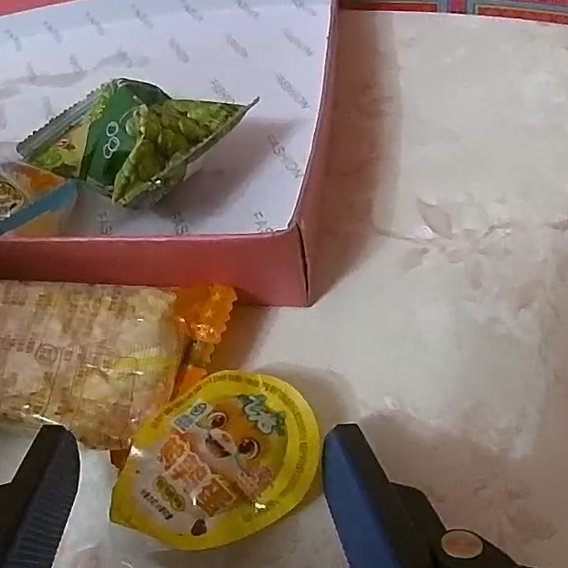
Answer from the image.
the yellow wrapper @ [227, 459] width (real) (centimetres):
3.9
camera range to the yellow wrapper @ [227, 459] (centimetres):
11.2
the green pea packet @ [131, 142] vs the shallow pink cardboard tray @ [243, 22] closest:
green pea packet
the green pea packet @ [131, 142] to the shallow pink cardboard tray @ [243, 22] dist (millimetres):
120
